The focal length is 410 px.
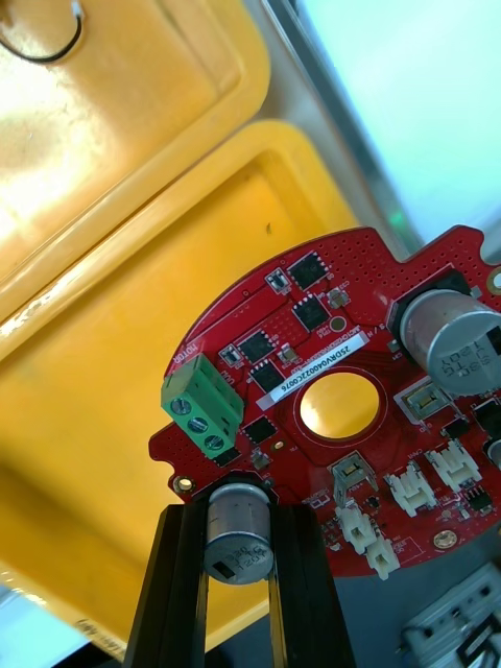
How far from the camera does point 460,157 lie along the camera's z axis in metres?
0.285

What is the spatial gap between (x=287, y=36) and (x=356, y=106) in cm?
6.1

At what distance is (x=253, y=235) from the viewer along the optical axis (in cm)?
29.1

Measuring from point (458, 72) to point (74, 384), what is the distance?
13.65 inches

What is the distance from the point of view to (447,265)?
96 millimetres

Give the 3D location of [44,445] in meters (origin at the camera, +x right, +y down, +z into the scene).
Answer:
(-0.158, 0.098, 0.328)

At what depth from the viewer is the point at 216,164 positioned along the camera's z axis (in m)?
0.211

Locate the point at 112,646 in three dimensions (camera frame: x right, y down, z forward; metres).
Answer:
(-0.103, 0.259, 0.325)

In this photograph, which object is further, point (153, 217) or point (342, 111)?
point (342, 111)

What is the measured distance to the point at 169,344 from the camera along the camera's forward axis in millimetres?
311

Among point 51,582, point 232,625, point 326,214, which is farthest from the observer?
point 232,625

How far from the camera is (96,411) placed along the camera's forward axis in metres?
0.323

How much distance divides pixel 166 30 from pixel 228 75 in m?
0.066

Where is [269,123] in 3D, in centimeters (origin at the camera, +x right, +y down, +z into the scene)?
(1.5, -10.2, 20.7)

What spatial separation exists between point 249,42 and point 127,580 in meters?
0.419

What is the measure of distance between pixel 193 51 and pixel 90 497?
34.7 centimetres

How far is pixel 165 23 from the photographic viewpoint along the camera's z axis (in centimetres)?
24.0

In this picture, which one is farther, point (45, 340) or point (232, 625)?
point (232, 625)

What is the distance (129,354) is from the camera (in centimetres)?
31.0

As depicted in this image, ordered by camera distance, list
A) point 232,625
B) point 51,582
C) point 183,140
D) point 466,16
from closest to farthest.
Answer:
point 183,140, point 466,16, point 51,582, point 232,625

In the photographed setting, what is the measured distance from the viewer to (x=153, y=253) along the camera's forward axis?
28.6 centimetres

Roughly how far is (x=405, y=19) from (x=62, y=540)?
0.452m

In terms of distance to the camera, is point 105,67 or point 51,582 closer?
point 105,67
